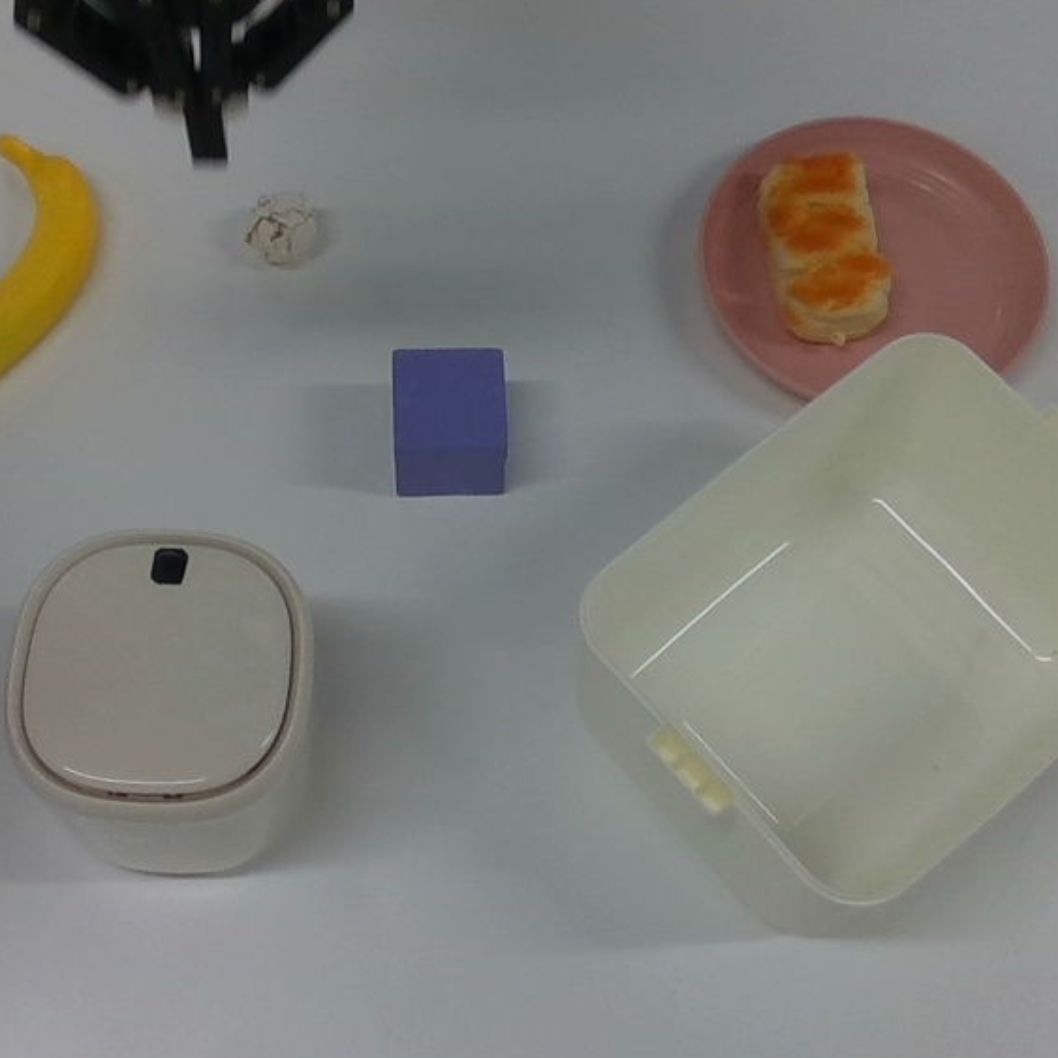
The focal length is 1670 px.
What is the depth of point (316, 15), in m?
0.625
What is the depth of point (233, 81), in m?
0.653
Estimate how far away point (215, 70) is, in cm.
64.7
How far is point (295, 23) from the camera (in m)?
0.629
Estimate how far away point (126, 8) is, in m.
0.606
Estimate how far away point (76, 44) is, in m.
0.630
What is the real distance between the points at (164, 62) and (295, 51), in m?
0.050
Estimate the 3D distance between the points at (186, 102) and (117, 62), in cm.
3.4
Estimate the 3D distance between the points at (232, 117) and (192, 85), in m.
0.021
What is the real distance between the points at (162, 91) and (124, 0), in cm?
4.8
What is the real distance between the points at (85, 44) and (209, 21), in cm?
5.0
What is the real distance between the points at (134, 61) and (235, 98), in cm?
4.3
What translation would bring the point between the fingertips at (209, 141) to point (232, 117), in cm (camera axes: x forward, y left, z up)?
-2.2, -1.2, 0.5
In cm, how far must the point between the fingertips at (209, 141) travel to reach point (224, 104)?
3.2
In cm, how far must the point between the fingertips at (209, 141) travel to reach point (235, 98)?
3.7
